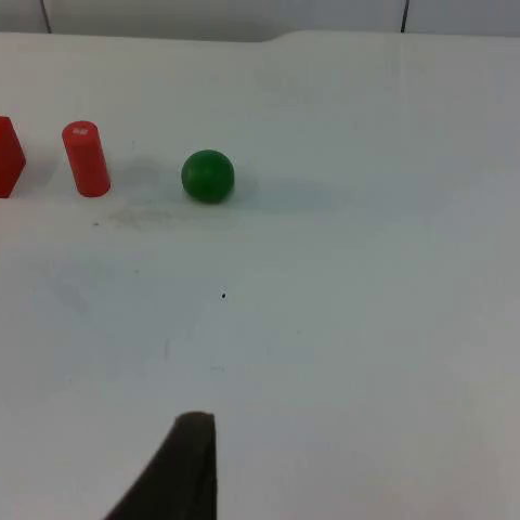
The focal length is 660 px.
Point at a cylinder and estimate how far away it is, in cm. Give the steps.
Pixel: (79, 135)
Endpoints: (77, 121), (95, 196)
Span in the image = √((95 - 77)² + (196 - 121)²) = 77 px
Real span ≈ 6.4 cm
Depth = focal length × real span / span in the image = 660 × 6.4 / 77 = 54.9 cm
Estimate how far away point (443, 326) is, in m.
0.47
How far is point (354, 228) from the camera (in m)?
0.54
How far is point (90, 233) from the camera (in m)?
0.54
